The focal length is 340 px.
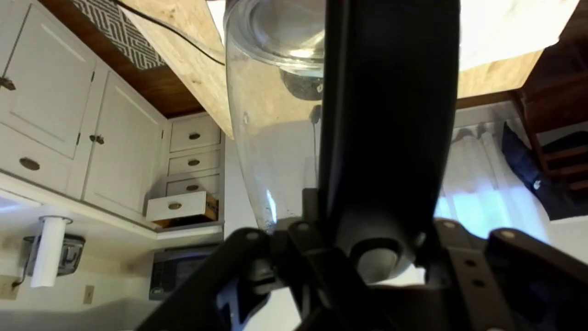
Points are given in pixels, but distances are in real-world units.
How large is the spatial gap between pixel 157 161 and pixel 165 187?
0.564 feet

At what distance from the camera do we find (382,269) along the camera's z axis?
129mm

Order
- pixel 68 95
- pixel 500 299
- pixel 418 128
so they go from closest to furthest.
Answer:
pixel 500 299
pixel 418 128
pixel 68 95

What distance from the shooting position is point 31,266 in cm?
160.6

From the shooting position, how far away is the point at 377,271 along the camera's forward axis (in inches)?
5.11

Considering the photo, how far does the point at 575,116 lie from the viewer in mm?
2085

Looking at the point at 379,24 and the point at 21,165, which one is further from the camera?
the point at 21,165

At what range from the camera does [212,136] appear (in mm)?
2181

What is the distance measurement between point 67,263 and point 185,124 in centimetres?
105.6

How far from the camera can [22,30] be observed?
127.7cm

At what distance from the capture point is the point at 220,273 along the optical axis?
9.9 cm

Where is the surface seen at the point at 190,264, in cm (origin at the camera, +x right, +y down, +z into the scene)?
(-59.7, 54.5, 190.2)

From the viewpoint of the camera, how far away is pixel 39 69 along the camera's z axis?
1326mm

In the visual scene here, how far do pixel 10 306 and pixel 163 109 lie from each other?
4.243ft

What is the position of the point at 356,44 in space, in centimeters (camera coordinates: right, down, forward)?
(1.7, -3.4, 9.4)

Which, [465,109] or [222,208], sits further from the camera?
[465,109]

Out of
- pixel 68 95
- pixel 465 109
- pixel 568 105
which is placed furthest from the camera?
pixel 465 109

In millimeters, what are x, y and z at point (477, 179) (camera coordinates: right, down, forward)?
(1207, 74, 2252)

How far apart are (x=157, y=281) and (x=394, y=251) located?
2.087 metres

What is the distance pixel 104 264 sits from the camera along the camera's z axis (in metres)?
2.057

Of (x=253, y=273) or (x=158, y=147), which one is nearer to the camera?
(x=253, y=273)

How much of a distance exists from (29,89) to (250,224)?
3.445 feet

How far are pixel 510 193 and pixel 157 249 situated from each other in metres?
2.209
